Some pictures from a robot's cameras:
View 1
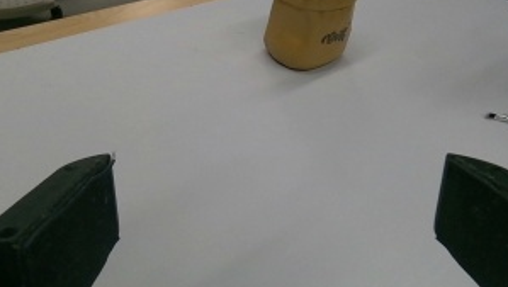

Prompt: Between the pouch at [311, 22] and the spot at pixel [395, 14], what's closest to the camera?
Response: The pouch at [311, 22]

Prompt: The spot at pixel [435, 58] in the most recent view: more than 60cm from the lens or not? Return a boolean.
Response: False

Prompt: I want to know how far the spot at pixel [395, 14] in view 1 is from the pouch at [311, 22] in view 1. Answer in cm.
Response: Approximately 20.3cm

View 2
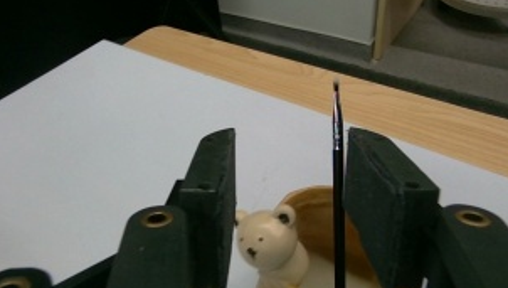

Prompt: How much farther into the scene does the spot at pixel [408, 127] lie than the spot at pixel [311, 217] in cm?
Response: Approximately 15.1cm

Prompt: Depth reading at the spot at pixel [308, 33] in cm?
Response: Approximately 156.8cm

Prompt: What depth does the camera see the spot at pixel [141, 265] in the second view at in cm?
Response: Approximately 5.7cm

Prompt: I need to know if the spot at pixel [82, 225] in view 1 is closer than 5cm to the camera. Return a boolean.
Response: False

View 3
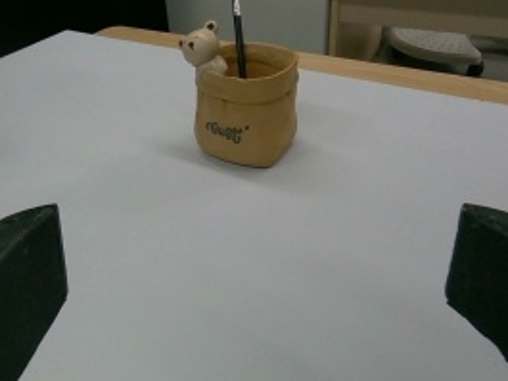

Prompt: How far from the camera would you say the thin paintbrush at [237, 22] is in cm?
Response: Approximately 33.7cm

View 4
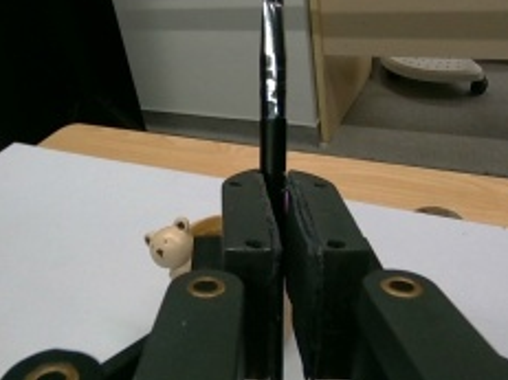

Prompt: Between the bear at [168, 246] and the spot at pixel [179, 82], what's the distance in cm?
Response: Approximately 158.0cm

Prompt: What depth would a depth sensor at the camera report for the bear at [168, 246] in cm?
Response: Approximately 27.8cm

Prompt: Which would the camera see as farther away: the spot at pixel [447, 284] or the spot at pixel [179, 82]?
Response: The spot at pixel [179, 82]

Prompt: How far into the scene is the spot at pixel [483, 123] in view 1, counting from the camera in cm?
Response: Approximately 32.1cm

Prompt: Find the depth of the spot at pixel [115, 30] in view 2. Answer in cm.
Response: Approximately 144.7cm

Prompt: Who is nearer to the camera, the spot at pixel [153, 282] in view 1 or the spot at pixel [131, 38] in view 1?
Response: The spot at pixel [153, 282] in view 1

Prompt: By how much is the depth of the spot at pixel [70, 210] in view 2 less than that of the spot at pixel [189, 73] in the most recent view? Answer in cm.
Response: 142.4cm

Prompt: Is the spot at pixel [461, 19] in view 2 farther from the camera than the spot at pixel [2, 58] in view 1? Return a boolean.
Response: True

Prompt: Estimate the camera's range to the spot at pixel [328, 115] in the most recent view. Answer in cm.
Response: Approximately 167.2cm

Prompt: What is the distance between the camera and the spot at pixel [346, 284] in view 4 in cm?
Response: Approximately 7.8cm

